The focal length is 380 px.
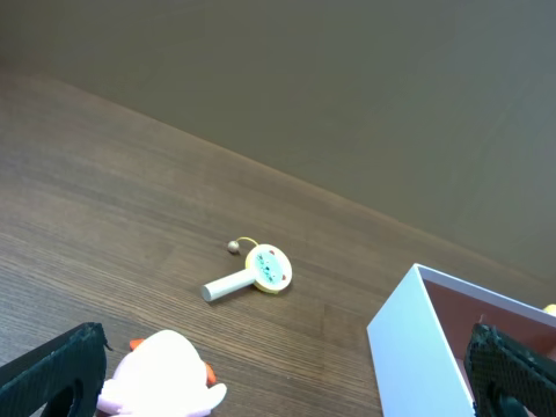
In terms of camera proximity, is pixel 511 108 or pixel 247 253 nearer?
pixel 247 253

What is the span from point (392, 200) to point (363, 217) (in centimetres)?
6.6

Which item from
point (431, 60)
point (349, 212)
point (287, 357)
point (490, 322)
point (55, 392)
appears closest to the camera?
point (55, 392)

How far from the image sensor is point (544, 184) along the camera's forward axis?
1.912 ft

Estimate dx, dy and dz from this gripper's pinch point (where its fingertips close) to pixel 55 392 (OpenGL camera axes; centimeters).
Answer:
(-4.7, -0.3, 1.9)

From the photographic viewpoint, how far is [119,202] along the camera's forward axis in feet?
1.298

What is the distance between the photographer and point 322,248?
1.545ft

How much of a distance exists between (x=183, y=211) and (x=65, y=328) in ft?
0.620

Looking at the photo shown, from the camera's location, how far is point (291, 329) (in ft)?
1.105

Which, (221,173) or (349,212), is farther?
(349,212)

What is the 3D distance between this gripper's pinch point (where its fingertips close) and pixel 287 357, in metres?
0.232

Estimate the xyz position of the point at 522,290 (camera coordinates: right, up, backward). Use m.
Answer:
(0.404, -0.134, -0.602)

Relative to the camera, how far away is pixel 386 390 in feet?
0.995

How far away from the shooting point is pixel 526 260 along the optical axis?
653 mm

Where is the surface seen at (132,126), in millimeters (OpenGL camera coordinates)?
(-211, 119, -551)

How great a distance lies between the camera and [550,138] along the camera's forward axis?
548mm

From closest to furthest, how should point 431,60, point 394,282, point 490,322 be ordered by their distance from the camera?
1. point 490,322
2. point 394,282
3. point 431,60

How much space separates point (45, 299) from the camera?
0.889 feet

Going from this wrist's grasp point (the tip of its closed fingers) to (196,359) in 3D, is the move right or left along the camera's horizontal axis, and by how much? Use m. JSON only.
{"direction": "left", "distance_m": 0.052}

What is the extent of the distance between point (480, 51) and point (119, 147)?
0.500 metres

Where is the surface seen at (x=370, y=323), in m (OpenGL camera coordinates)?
(0.093, -0.116, -0.375)

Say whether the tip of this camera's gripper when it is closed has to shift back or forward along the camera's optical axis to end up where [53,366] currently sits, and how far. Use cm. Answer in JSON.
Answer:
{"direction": "back", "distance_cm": 2.0}

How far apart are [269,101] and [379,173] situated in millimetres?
209

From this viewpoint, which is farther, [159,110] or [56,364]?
[159,110]

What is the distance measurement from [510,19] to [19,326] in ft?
2.038

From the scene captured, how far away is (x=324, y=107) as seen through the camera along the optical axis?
22.19 inches

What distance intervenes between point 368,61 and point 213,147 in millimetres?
264
